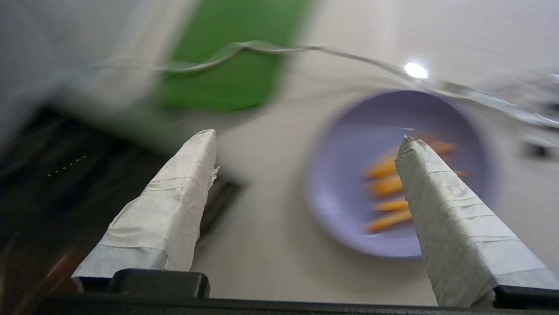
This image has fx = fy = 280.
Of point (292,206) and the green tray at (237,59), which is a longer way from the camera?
the green tray at (237,59)
